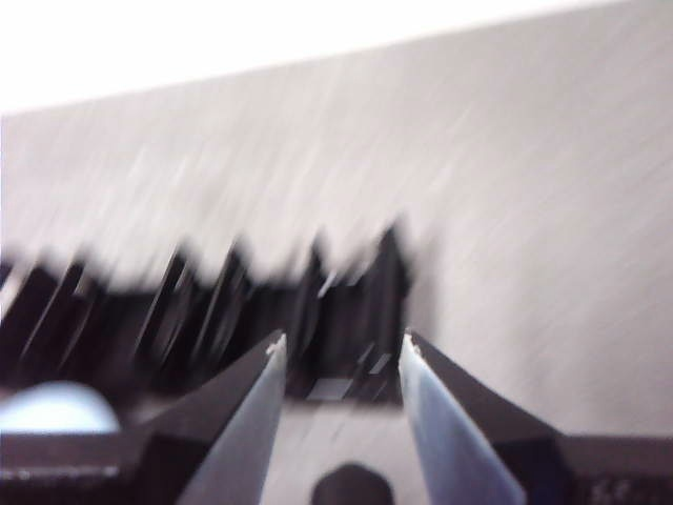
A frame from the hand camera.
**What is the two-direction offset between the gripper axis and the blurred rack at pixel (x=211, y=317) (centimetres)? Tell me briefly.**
It's 10.0 centimetres left and 10.3 centimetres down.

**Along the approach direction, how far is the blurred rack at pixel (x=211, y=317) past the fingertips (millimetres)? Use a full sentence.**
The gripper's remaining advance to be level with the blurred rack at pixel (x=211, y=317) is 210 millimetres.

